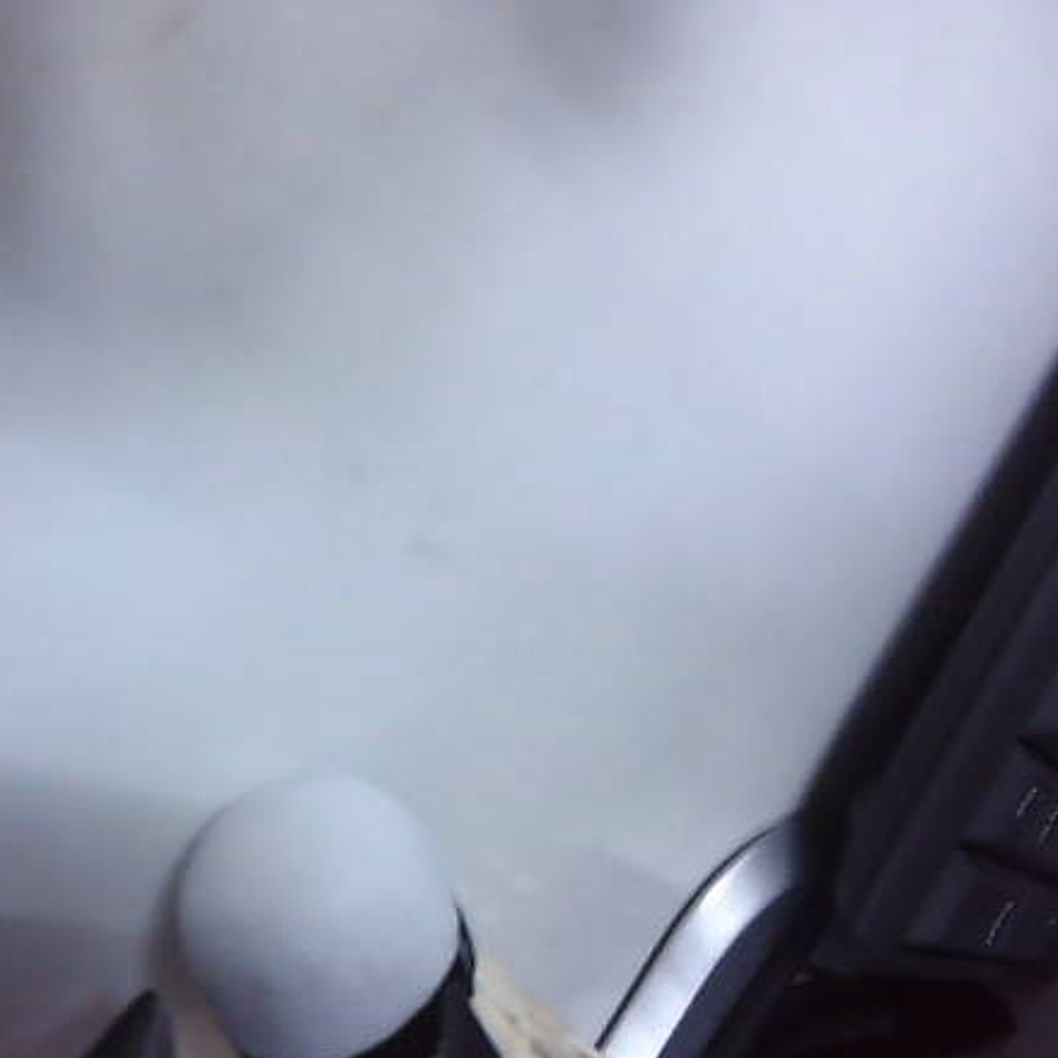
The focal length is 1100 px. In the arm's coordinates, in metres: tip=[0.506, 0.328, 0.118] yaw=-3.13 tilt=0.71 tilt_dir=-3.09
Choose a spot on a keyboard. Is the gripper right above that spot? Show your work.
Keyboard: pixel (1051, 774)
Going straight down, the gripper lands at: (228, 912)
Offset right in the picture ~ 0.136 m
Offset up in the picture ~ -0.038 m, ignoring height (the point only appears above the landing spot because of the viewpoint)
Picture right, in the arm's axes = (cos(yaw), sin(yaw)) = (cos(-3.13), sin(-3.13)) = (-1.000, -0.012)
Picture up, in the arm's axes = (-sin(yaw), cos(yaw)) = (0.012, -1.000)
Move = offset right * picture right + offset up * picture up = 0.136 * (-1.000, -0.012) + (-0.038) * (0.012, -1.000) = (-0.136, 0.036) m
Goal = tip + move = (0.506, 0.328) + (-0.136, 0.036) = (0.370, 0.364) m
Length of the move = sqrt((-0.136)**2 + 0.036**2) = 0.141 m
Lined up (within 0.02 m)? 0.141 >= 0.02, so no
